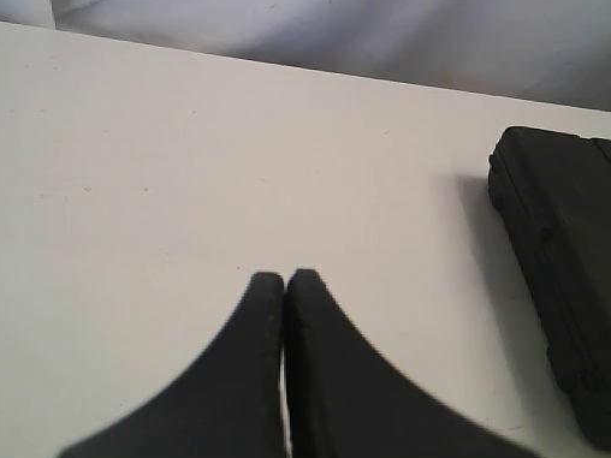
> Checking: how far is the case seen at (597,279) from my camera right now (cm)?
33.6 centimeters
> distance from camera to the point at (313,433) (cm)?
7.0 centimeters
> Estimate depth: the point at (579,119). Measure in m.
0.647 meters
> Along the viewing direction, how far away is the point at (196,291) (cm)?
37.2 centimeters
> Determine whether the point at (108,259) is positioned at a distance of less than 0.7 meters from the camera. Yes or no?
yes
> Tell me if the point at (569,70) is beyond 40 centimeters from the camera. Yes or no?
yes
